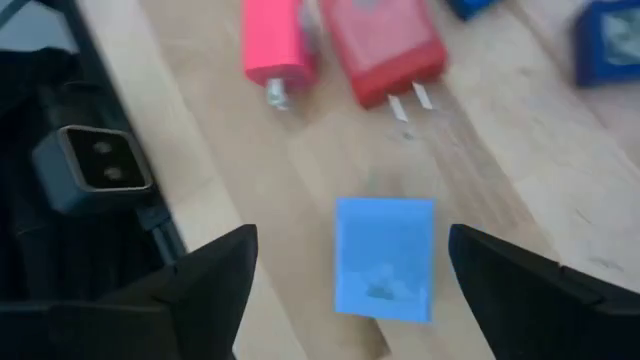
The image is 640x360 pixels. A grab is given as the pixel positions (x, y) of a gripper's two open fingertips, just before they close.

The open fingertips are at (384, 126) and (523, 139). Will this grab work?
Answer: No

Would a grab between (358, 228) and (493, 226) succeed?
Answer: No

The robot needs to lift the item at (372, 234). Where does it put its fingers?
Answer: [[326, 245], [454, 253]]

